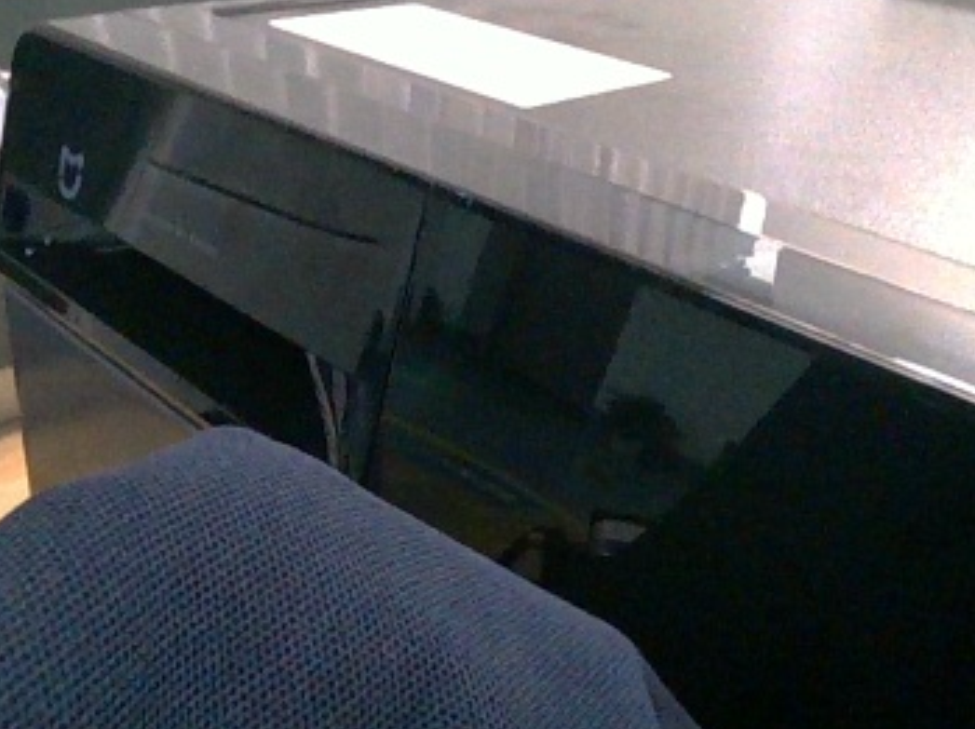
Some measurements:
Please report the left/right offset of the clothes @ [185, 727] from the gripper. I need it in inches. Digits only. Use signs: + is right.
-1.1

